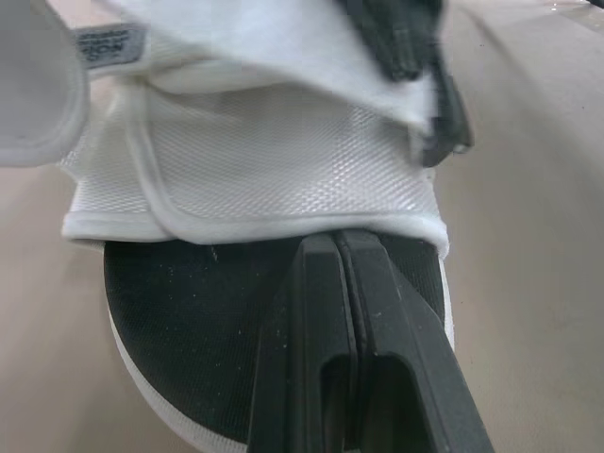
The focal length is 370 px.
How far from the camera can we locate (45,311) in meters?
0.116

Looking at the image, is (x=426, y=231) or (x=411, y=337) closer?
(x=411, y=337)

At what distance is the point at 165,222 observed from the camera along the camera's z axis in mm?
102

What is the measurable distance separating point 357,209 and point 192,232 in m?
0.044

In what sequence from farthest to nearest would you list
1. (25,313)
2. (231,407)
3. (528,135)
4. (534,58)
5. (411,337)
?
(534,58) → (528,135) → (25,313) → (231,407) → (411,337)

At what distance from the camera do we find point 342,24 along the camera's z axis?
0.071m

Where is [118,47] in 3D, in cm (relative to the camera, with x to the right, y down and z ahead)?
(-4.8, -4.6, 9.5)

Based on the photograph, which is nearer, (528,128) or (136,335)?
(136,335)

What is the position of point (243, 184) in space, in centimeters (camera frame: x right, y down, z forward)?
(-1.6, -1.1, 10.2)

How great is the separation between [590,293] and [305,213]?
3.37 inches

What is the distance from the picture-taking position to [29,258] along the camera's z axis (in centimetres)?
13.3

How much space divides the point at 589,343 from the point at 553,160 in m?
0.079

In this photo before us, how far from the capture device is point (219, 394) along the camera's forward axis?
0.282 feet

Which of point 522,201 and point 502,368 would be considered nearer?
point 502,368

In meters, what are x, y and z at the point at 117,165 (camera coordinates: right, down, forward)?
(-0.057, -0.018, 0.112)

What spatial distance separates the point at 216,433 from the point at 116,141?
8.9 centimetres

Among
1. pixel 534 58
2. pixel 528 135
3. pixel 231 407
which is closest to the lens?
pixel 231 407

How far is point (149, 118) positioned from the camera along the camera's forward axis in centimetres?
11.5

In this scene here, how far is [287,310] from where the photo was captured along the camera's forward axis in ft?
0.206

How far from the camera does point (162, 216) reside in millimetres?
102

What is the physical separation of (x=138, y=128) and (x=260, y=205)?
4.9 centimetres

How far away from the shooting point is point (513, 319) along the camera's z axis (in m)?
0.101

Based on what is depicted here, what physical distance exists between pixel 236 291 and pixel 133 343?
31 mm
